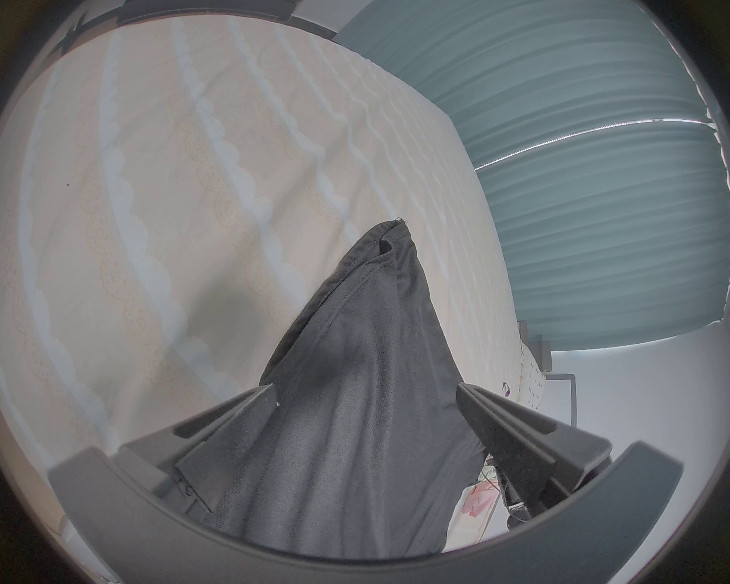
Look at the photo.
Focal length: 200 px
Of the point at column 410, row 446 and the point at column 330, row 431, the shallower in depth is the point at column 330, row 431.
The point at column 357, row 115 sits 223 mm from the camera.
The scene depth at the point at column 467, row 362 is 355 mm.
